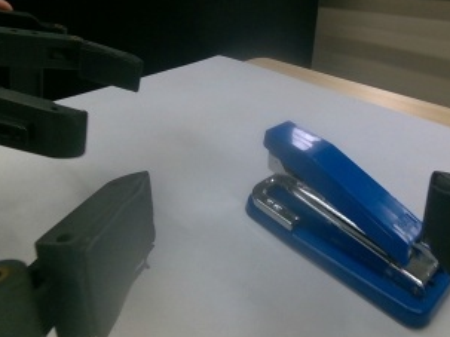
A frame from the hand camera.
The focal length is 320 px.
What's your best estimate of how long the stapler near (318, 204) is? approx. 12.8 cm
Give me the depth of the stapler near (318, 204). approx. 20.2 cm
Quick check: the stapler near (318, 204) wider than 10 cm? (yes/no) no
